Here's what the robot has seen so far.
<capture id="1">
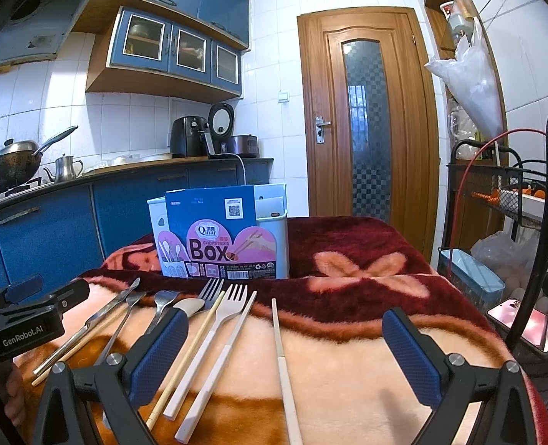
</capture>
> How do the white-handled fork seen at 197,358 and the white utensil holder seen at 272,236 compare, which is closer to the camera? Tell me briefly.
Closer: the white-handled fork
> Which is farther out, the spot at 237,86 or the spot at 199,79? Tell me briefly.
That would be the spot at 237,86.
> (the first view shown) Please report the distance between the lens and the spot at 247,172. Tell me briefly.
Somewhere near 1.43 m.
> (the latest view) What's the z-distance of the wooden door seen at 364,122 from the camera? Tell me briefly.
I'd say 1.30 m.
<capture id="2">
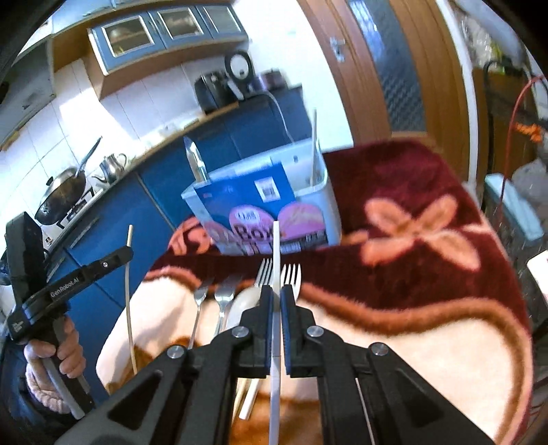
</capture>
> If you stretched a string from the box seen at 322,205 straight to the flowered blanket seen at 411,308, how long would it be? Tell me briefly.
The distance is about 0.14 m.
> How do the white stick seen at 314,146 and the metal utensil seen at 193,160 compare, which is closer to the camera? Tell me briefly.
The white stick, by the look of it.
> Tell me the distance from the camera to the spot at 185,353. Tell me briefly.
It's 0.06 m away.
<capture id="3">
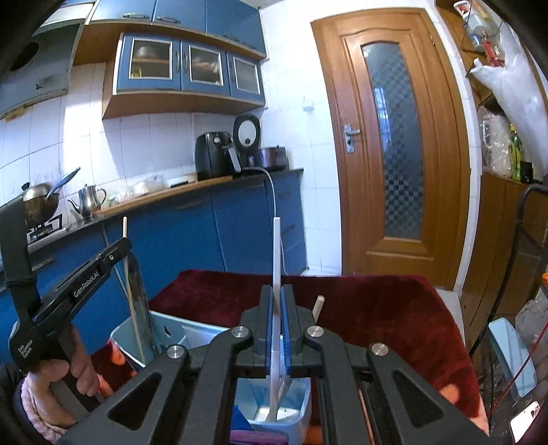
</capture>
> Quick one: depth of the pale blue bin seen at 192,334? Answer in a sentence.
The camera is 0.18 m from the pale blue bin seen at 192,334.
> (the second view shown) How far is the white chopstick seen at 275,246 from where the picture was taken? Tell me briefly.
Somewhere near 0.14 m.
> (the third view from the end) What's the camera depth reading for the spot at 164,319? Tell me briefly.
The camera is 0.09 m from the spot at 164,319.
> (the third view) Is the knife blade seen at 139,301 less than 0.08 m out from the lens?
No
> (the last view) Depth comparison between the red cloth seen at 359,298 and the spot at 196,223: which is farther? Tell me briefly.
The spot at 196,223 is the farther one.
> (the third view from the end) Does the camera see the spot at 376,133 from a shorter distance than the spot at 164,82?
No
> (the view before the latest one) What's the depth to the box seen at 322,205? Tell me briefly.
Maybe 0.22 m.
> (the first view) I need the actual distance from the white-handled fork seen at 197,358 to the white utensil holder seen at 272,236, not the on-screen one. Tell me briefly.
Looks like 0.16 m.
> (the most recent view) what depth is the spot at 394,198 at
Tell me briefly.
1.10 m.
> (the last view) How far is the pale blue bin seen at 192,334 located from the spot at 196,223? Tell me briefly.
About 0.69 m.
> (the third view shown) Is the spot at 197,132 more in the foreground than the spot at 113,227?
No
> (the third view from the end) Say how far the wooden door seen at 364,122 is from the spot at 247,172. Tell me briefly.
About 0.80 m, straight-line.
